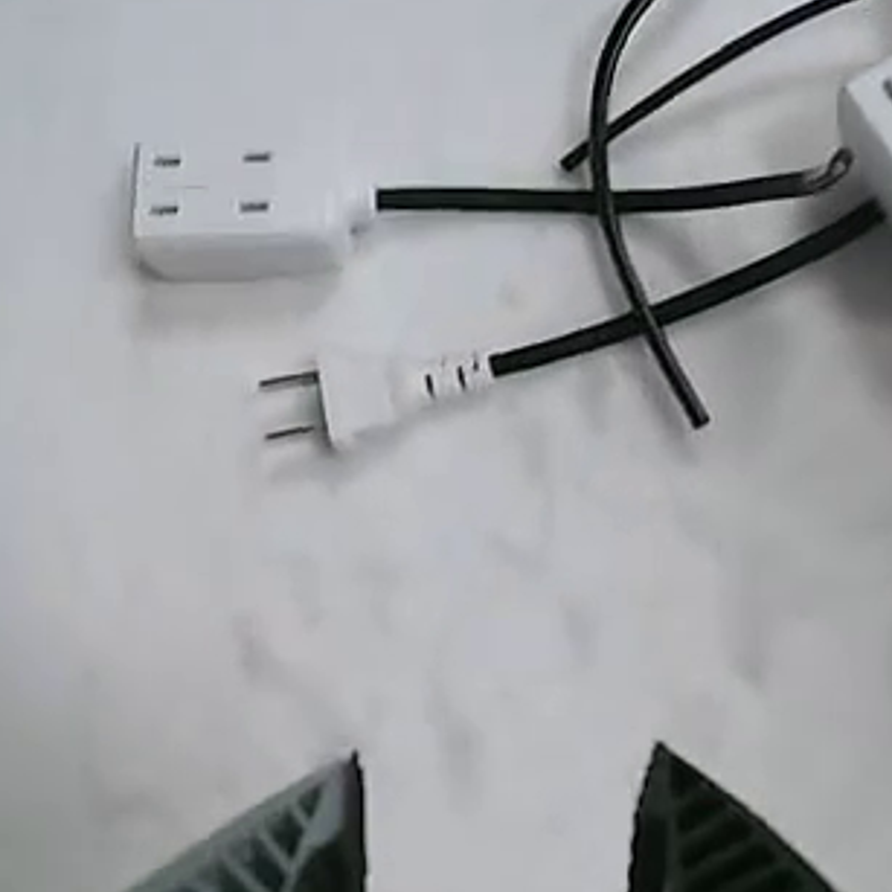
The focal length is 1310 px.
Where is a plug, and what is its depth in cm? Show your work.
Pixel: (257, 210)
Endpoints: (135, 212), (370, 212)
Span in the image = 370 - 135 = 235 px
Real span: about 5.4 cm
Depth = focal length * real span / span in the image = 1310 * 5.4 / 235 = 30.1 cm
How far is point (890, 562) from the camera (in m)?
0.26
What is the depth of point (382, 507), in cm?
29.6
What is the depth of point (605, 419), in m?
0.28
